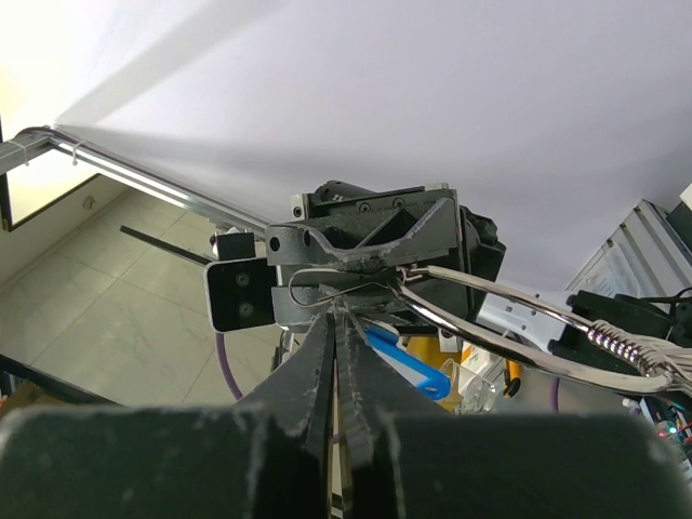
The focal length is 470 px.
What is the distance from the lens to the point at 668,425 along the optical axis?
0.468 m

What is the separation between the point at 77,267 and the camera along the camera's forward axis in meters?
3.101

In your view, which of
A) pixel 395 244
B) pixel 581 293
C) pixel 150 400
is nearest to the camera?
pixel 395 244

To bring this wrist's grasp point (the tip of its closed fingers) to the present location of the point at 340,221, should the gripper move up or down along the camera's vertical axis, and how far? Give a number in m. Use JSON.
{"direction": "up", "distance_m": 0.039}

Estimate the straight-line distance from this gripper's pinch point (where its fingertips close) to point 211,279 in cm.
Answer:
13.9

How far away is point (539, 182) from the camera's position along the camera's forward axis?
2.238ft

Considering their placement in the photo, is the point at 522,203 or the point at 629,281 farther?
the point at 522,203

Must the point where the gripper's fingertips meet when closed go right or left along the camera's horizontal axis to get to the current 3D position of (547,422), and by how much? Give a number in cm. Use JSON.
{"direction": "right", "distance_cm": 1.7}

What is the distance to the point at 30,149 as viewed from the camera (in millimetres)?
753

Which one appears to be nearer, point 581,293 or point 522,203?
point 581,293

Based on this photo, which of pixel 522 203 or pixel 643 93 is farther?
pixel 522 203

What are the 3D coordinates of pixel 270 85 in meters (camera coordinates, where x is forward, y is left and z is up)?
(0.685, 0.111, 0.255)

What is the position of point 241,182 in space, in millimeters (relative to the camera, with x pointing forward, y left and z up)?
(788, 177, 131)

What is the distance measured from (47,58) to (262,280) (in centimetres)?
71.8

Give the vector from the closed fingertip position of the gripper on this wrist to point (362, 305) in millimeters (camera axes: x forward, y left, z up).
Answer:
(47, -10, 0)

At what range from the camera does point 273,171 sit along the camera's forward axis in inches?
30.11

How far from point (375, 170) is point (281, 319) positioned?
501 mm

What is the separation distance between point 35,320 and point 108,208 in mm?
1090

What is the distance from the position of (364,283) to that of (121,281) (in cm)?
330.6

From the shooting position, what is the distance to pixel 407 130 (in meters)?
0.679

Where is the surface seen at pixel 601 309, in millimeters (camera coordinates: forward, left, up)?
(420, -230, -45)

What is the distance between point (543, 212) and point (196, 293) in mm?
2853

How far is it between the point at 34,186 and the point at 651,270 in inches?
118.05

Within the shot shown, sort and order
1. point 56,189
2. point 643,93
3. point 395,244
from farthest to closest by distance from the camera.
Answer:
point 56,189, point 643,93, point 395,244

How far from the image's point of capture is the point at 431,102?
25.50 inches

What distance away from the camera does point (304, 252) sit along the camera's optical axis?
0.234 metres

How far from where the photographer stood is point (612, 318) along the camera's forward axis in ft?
1.358
